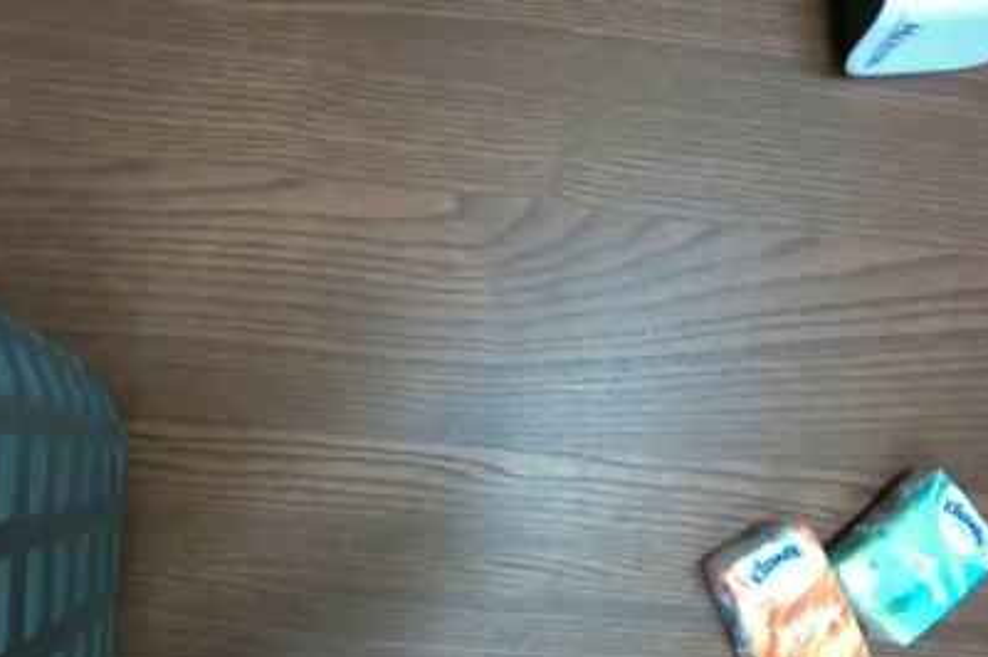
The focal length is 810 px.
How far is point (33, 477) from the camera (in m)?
0.241
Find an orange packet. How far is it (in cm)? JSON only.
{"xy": [776, 591], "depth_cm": 37.6}
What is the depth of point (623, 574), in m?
0.400
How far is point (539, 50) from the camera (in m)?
0.400
